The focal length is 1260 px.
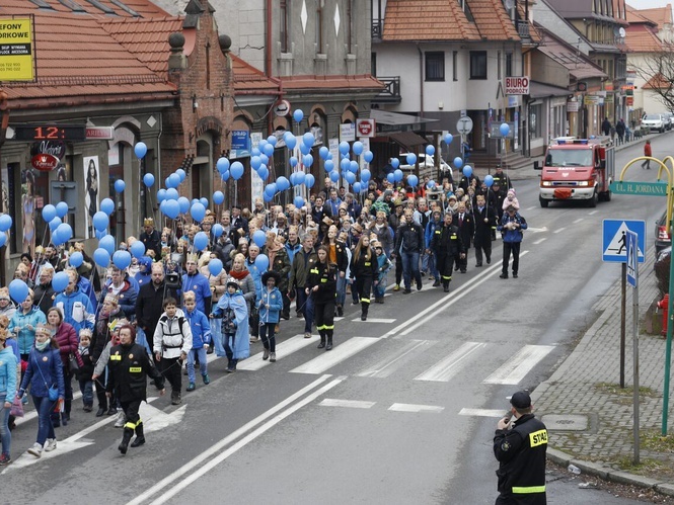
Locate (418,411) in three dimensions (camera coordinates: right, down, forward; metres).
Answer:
(1.01, 1.98, 15.73)

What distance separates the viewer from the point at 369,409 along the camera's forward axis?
1579 cm

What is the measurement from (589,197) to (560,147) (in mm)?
2007

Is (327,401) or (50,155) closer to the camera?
(327,401)

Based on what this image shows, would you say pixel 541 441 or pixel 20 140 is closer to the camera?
pixel 541 441

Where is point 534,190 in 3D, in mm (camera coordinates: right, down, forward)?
(7920, -2478, 50721)

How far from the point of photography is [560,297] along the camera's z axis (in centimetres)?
2494

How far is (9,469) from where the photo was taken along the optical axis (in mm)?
13328

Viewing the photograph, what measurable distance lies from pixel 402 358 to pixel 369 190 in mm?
16089

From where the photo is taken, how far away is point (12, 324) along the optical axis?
50.6ft

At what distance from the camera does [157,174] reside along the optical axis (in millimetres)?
28829

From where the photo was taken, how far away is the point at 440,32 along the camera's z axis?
58309mm

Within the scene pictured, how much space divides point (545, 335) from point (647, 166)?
39.6 meters

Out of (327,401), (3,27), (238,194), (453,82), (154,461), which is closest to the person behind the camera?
(154,461)

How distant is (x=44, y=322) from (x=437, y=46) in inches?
1799

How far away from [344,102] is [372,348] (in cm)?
2244

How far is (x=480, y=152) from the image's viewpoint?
201ft

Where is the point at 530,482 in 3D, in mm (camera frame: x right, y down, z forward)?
(1565, 1860, 10230)

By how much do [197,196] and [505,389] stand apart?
52.6 ft

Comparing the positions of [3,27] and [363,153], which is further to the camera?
[363,153]

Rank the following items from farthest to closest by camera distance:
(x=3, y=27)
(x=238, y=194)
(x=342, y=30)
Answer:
(x=342, y=30) > (x=238, y=194) > (x=3, y=27)

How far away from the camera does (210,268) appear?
61.5 feet

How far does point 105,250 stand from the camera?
1831cm
